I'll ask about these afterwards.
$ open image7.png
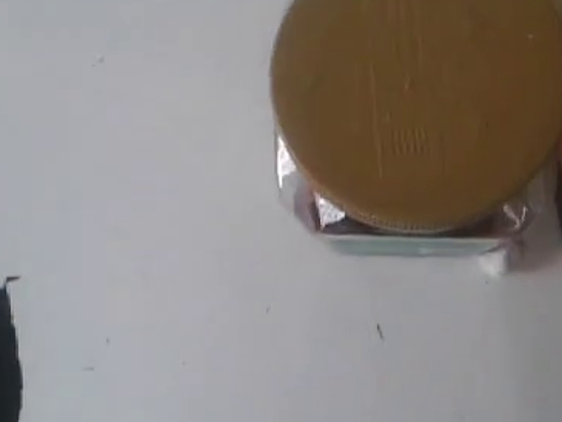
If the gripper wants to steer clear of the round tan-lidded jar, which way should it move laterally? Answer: Left
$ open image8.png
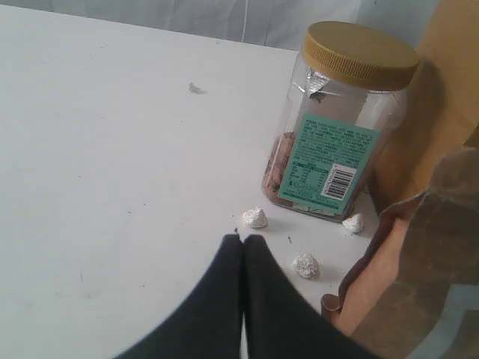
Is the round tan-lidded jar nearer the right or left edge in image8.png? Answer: Right
